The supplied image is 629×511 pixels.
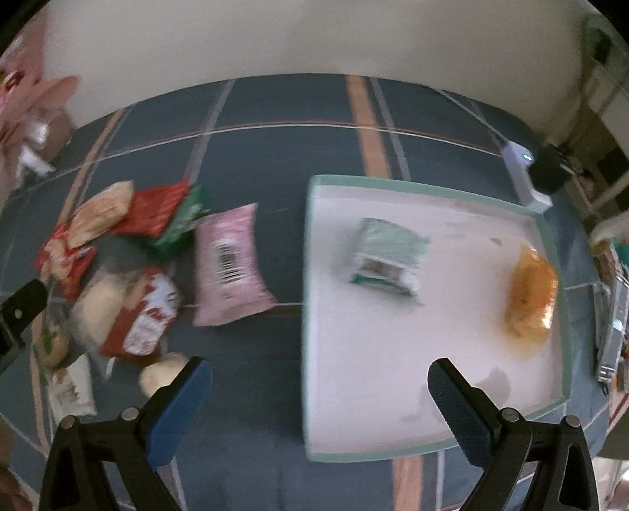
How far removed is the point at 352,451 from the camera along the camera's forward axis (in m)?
0.150

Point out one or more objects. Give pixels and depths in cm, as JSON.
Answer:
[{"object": "plaid-clothed bench", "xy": [271, 162], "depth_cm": 25.6}]

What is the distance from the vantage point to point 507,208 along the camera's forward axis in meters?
0.254

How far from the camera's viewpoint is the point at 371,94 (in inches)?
13.22

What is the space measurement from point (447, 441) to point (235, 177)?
0.311 m

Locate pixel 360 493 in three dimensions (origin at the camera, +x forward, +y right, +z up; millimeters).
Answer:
(134, 35, -179)

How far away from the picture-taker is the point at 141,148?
263 mm

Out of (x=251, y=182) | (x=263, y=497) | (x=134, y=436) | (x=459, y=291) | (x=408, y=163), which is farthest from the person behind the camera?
(x=408, y=163)

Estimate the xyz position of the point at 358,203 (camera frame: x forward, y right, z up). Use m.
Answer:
(0.238, 0.041, 0.049)

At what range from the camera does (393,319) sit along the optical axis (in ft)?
0.642

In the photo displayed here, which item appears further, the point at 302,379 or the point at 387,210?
the point at 387,210

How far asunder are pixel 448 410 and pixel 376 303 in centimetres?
12.9

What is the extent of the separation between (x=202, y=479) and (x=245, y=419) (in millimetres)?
68

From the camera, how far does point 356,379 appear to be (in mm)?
174

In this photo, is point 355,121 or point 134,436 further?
point 355,121

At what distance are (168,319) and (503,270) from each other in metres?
0.325

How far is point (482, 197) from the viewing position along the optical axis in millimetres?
249

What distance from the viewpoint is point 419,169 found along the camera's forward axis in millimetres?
272
